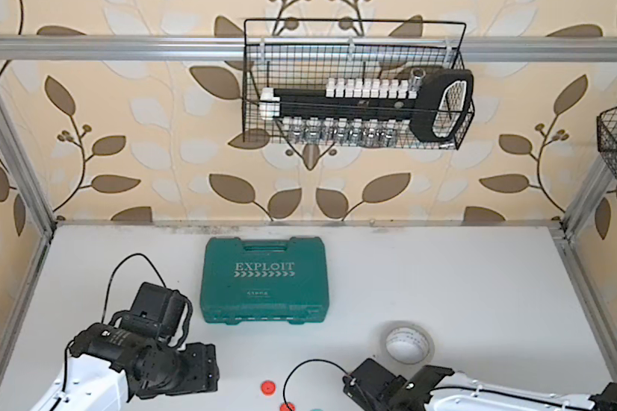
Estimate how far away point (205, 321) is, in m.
1.057
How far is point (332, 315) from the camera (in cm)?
107.5
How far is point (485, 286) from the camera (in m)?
1.109
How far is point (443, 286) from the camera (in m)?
1.099
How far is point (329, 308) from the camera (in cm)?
107.1
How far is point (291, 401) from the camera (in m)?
0.954
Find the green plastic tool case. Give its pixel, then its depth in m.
(287, 281), 1.075 m
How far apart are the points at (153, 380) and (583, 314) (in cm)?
87.0
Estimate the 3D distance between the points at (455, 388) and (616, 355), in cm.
64.5
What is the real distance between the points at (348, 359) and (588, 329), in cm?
58.0
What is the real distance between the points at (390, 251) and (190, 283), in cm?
42.5
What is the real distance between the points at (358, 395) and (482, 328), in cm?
38.9
